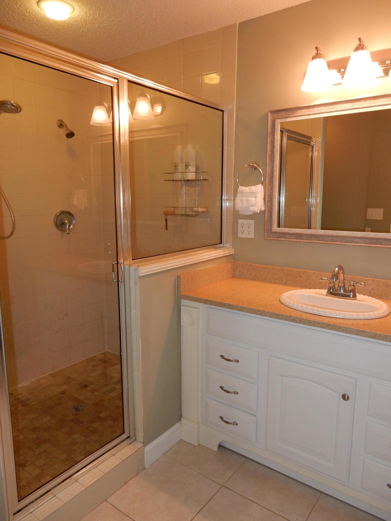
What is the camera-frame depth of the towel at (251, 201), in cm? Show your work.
Edges: (249, 186), (249, 214)
Actual size parallel to the image plane ~ 17.6 cm
Size in pixels = 214 - 186 = 28 px
Focal length ~ 380 px
Distance = focal length * actual size / size in pixels = 380 * 17.6 / 28 = 238.9 cm
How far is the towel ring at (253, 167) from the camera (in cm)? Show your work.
Edges: (236, 176), (263, 176)
Actual size parallel to the image plane ~ 16.6 cm
Size in pixels = 263 - 236 = 27 px
Distance = focal length * actual size / size in pixels = 380 * 16.6 / 27 = 233.6 cm
